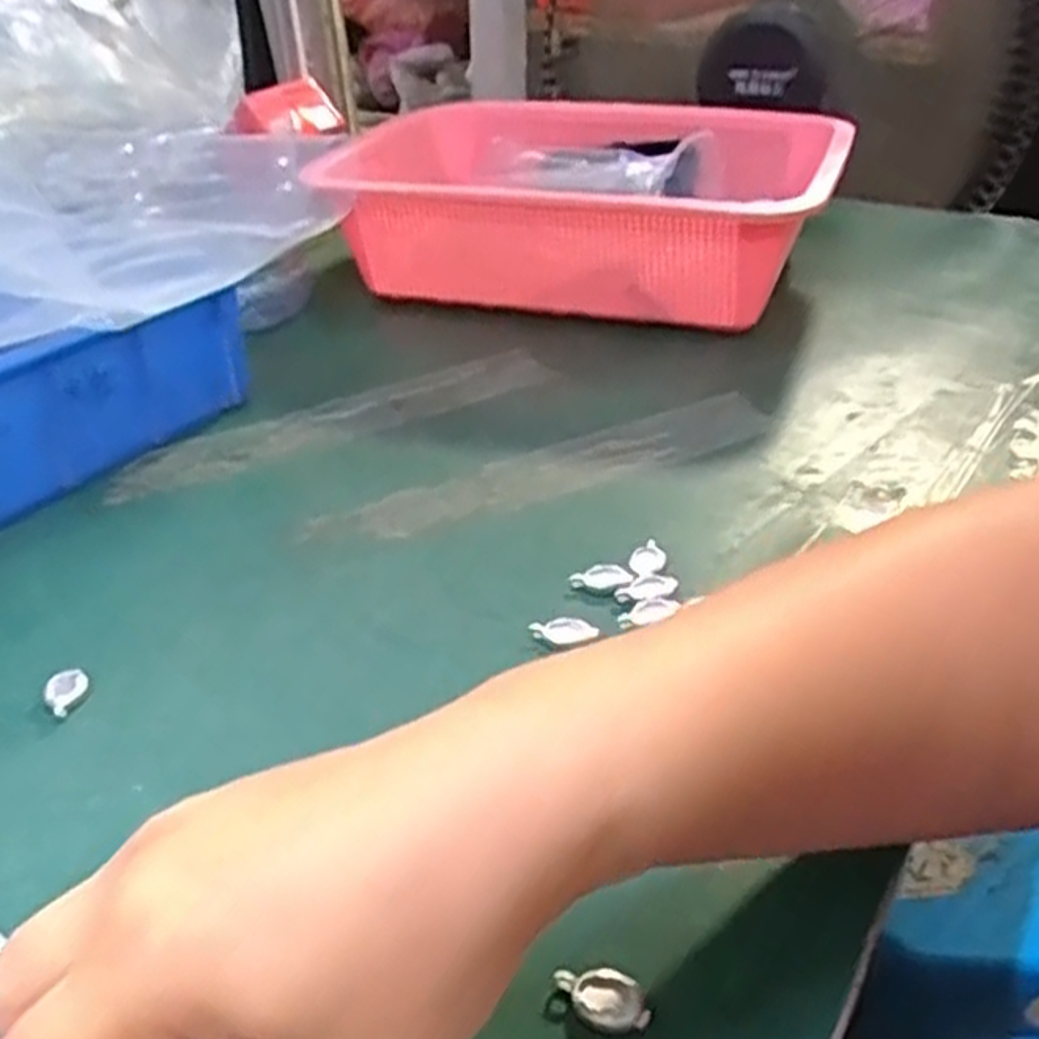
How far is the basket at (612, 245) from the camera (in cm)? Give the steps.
Opposite edges: (303, 170), (824, 208)
Real span ≈ 32.5 cm
Span in pixels = √((824 - 303)² + (208 - 170)²) = 522 px
Focal length ≈ 1070 px
Depth = focal length · real span / span in pixels = 1070 · 32.5 / 522 = 66.6 cm
